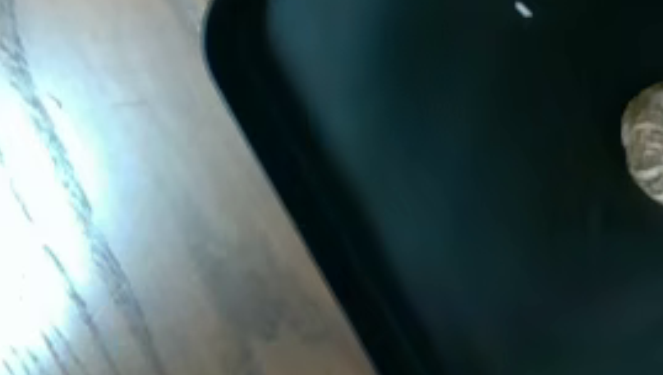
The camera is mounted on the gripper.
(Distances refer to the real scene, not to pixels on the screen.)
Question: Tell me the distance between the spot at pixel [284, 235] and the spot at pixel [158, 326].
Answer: 2.2 inches

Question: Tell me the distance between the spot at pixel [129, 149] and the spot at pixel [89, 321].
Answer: 2.5 inches

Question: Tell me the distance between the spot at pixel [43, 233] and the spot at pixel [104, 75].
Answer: 2.3 inches

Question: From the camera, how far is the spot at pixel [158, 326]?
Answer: 11.3 inches

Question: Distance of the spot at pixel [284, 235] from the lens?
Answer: 11.2 inches

